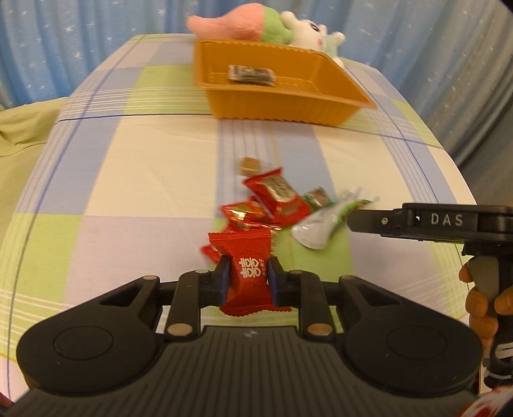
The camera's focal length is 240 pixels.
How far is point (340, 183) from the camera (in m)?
0.30
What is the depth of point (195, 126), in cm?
31.7
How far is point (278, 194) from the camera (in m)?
0.23
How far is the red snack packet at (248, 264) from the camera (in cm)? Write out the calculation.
True size ≈ 5.4 cm
Edge pixels: (243, 231), (256, 312)
Size in the image = √((256 - 243)² + (312 - 231)²) = 82 px
Depth = focal length × true size / size in the image = 240 × 5.4 / 82 = 15.8 cm
